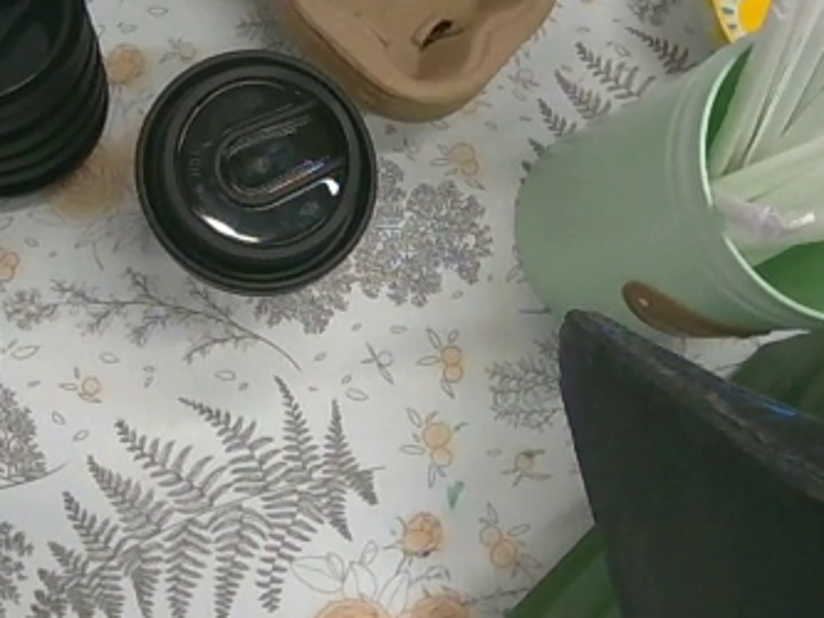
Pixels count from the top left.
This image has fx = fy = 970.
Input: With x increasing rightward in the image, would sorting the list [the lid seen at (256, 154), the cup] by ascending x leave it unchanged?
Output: yes
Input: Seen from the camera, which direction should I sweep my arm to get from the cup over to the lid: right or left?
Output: left
